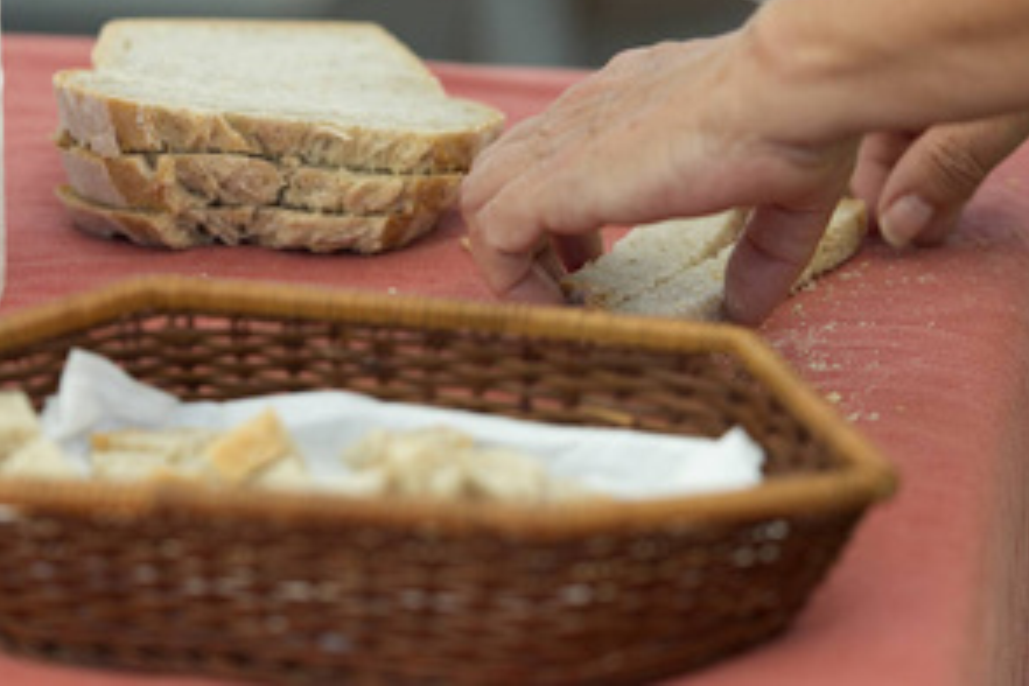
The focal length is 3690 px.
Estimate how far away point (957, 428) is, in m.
0.952
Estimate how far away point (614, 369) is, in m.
0.890
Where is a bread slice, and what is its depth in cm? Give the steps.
Location: (271, 96)
Endpoints: (54, 78), (502, 117)
Span in the image = sqrt((502 - 54)^2 + (117 - 78)^2) = 450 px
Actual span: about 13.6 cm
Distance from the camera = focal length * actual span / span in the image = 3690 * 13.6 / 450 = 111.5 cm
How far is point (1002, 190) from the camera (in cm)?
116.1
